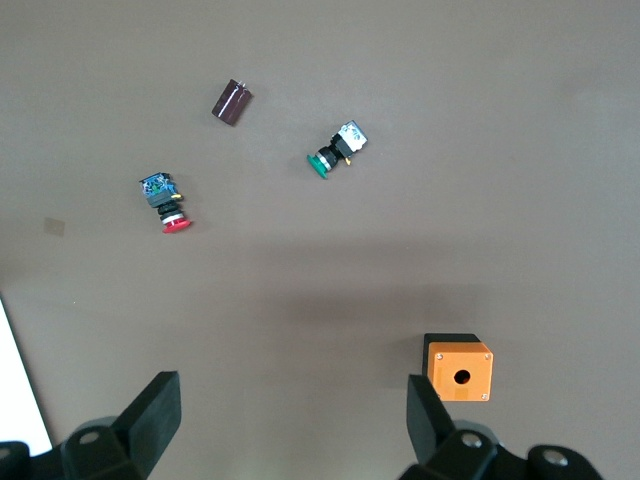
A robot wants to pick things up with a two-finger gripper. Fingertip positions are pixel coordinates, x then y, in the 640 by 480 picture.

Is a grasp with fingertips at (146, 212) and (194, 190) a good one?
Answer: Yes

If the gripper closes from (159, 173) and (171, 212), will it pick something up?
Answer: No

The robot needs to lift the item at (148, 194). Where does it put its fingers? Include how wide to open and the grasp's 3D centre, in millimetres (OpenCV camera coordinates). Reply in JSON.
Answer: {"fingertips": [[151, 210], [189, 193]], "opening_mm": 60, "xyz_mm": [-212, -55, 537]}

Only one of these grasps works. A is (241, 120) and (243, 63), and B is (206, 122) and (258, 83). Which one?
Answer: B

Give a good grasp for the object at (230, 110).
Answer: [[217, 92], [249, 115]]

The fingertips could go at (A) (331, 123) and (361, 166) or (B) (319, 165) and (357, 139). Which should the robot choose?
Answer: A

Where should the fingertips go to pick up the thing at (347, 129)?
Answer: [[323, 134], [353, 169]]

